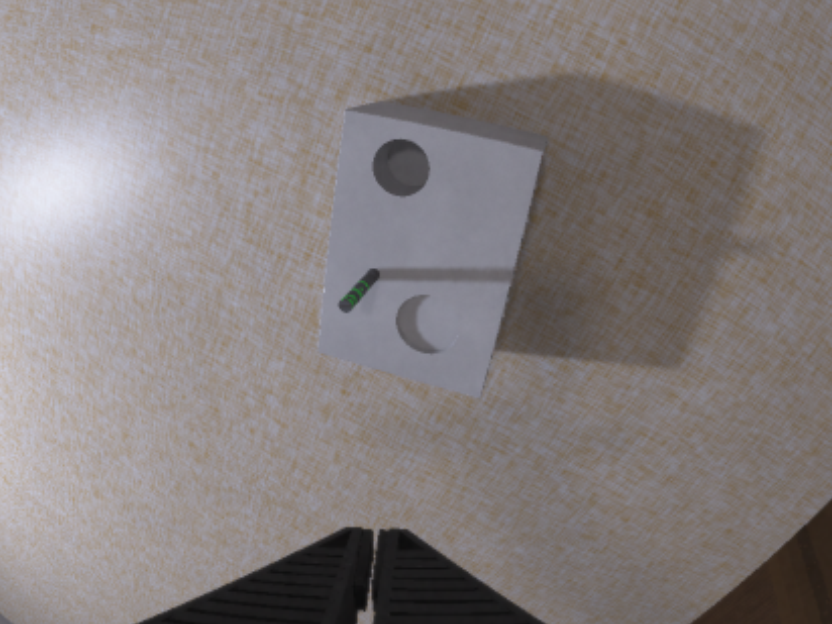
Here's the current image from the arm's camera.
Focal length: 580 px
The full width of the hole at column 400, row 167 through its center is 2.8 centimeters.
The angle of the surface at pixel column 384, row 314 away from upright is 89 degrees.
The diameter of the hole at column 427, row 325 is 3.3 centimeters.
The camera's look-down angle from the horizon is 61 degrees.
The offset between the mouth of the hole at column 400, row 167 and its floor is 2.4 centimeters.
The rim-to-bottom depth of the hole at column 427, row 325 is 0.5 centimeters.
